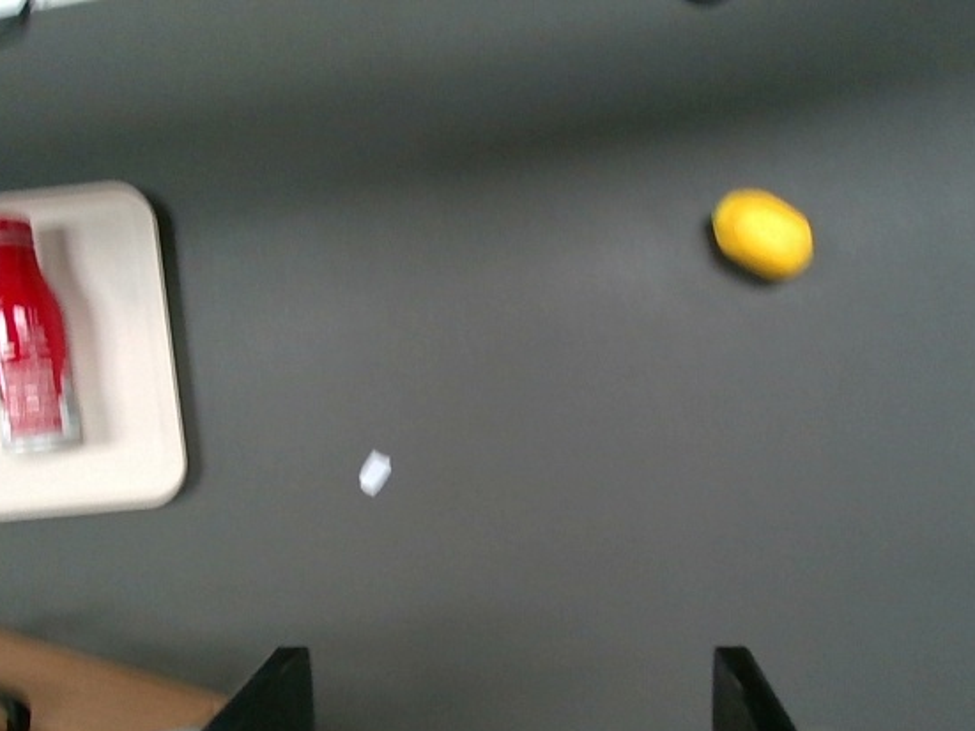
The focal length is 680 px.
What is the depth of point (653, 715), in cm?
59.6
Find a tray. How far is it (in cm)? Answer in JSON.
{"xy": [98, 230], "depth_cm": 58.3}
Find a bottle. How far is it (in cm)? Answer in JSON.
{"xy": [22, 317], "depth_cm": 54.3}
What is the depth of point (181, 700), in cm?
56.9
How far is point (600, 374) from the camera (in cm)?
58.2
